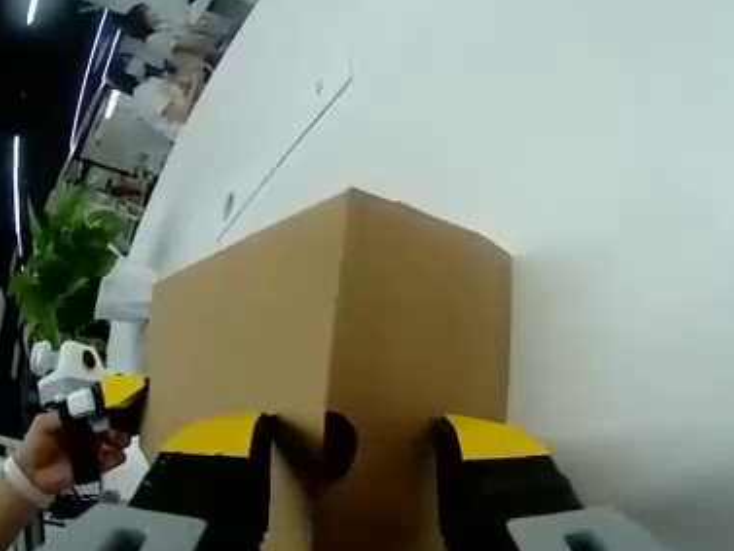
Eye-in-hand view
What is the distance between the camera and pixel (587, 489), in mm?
about 126 mm
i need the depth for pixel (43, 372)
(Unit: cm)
about 32.4 cm
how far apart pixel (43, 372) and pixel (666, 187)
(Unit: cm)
about 51.4 cm
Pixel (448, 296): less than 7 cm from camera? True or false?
false
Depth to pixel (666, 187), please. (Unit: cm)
about 12.4 cm
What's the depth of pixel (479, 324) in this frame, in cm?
about 13.8 cm
